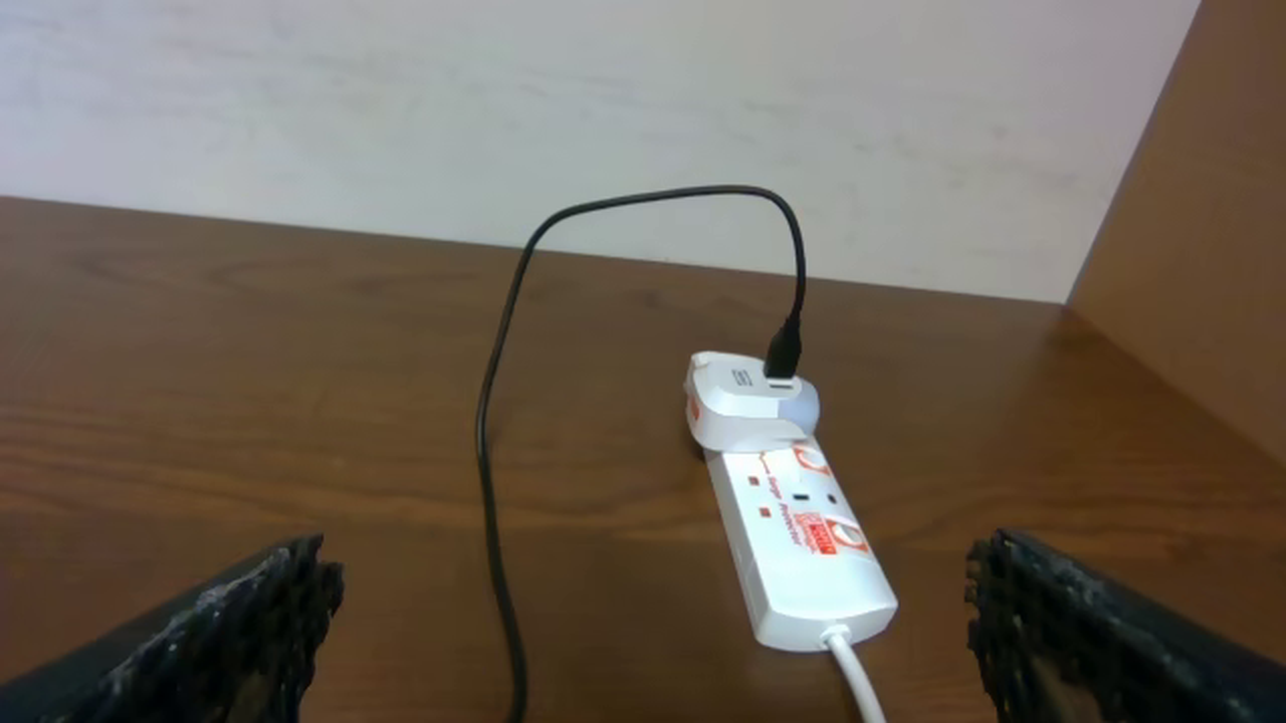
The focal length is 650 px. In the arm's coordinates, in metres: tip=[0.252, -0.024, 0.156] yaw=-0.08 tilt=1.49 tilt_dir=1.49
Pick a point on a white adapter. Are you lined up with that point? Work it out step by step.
White adapter: at (748, 394)
Where the gripper would land if lowered straight down: below the image
Error right in the image ≈ 0.067 m
Error up in the image ≈ 0.220 m
Image right, in the arm's axes = (cos(yaw), sin(yaw)) = (cos(-0.08), sin(-0.08)) = (0.997, -0.080)
Image up, in the arm's axes = (-sin(yaw), cos(yaw)) = (0.080, 0.997)
Move = error right × image right + error up × image up = 0.067 × (0.997, -0.080) + 0.220 × (0.080, 0.997) = (0.084, 0.214) m
Target = tip + move = (0.252, -0.024) + (0.084, 0.214) = (0.336, 0.190) m
Length of the move = √(0.084² + 0.214²) = 0.230 m
Lined up (within 0.02 m)? 0.230 ≥ 0.02, so no
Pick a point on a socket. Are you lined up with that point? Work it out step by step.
Socket: at (806, 533)
Where the gripper would land if lowered straight down: below the image
Error right in the image ≈ 0.093 m
Error up in the image ≈ 0.159 m
Image right, in the arm's axes = (cos(yaw), sin(yaw)) = (cos(-0.08), sin(-0.08)) = (0.997, -0.080)
Image up, in the arm's axes = (-sin(yaw), cos(yaw)) = (0.080, 0.997)
Move = error right × image right + error up × image up = 0.093 × (0.997, -0.080) + 0.159 × (0.080, 0.997) = (0.105, 0.151) m
Target = tip + move = (0.252, -0.024) + (0.105, 0.151) = (0.357, 0.127) m
Length of the move = √(0.105² + 0.151²) = 0.184 m
Lined up (within 0.02 m)? 0.184 ≥ 0.02, so no
